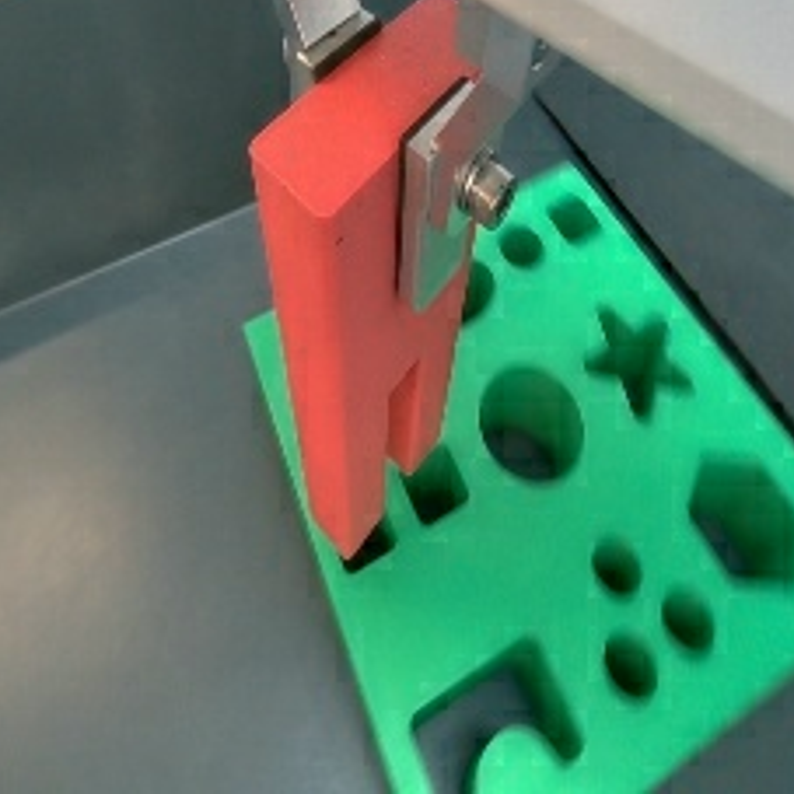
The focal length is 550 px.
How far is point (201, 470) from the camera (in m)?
0.323
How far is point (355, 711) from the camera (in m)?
0.265
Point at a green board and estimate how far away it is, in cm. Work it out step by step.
Position in the image: (599, 564)
Opposite edges: (323, 571), (778, 420)
Apparent size = sqrt((778 - 323)^2 + (571 - 420)^2) = 479 px
Physical size: about 23.4 cm
Depth = focal length * physical size / apparent size = 550 * 23.4 / 479 = 26.9 cm
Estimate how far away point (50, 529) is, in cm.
30.9
